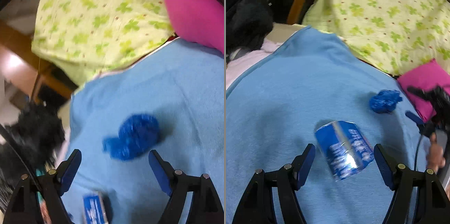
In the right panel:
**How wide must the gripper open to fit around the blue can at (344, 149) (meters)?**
0.07 meters or so.

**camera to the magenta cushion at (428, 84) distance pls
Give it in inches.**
It's about 16 inches away.

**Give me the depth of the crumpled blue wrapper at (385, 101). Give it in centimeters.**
About 25 centimeters.

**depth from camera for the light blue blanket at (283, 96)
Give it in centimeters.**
Somewhere near 19 centimeters.

